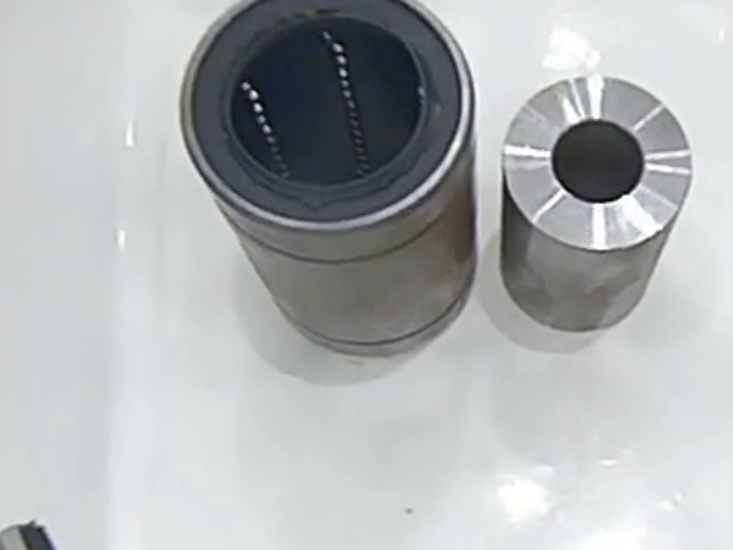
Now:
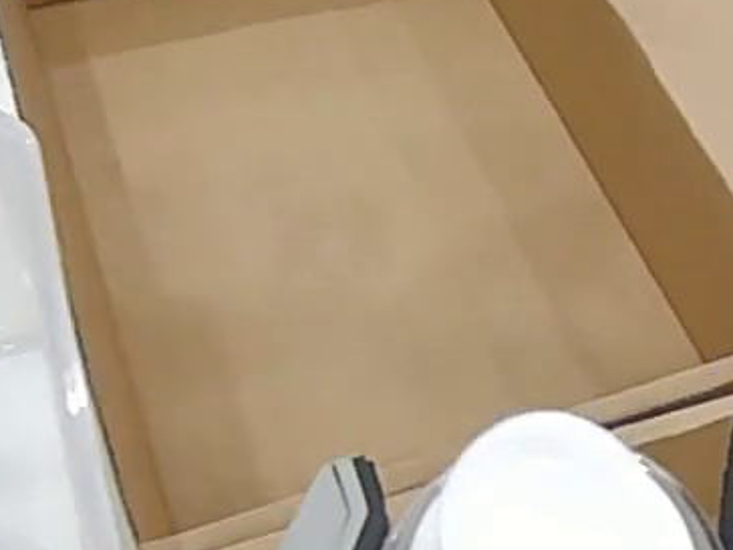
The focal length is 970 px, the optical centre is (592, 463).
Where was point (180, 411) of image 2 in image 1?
out of view
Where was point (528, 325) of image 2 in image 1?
out of view
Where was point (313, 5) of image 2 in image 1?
out of view
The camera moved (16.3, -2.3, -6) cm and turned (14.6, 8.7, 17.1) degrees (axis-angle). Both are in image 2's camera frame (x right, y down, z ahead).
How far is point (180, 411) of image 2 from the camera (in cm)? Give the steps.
Match in image 1: out of view, so can't triangulate
Estimated depth ≈ 33.9 cm
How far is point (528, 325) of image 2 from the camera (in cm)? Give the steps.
Match in image 1: out of view, so can't triangulate
Estimated depth ≈ 37.5 cm
